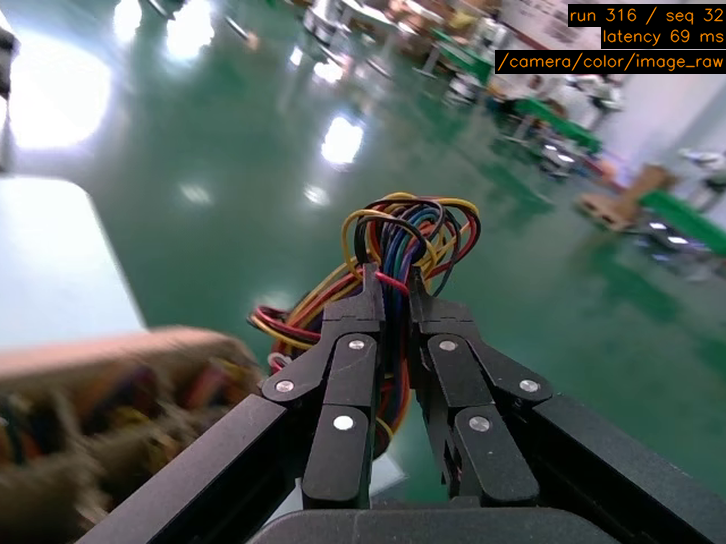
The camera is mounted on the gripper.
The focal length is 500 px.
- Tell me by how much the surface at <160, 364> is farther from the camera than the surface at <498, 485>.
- approximately 17.2 in
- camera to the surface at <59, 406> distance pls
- approximately 17.7 in
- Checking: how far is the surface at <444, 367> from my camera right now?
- approximately 4.2 in
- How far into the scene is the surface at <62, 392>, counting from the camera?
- approximately 18.0 in
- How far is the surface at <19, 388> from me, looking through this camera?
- approximately 17.2 in
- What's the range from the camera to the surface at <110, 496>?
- approximately 17.1 in
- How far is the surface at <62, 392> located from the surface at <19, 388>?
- approximately 1.4 in
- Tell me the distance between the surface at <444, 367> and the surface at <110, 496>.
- approximately 17.6 in
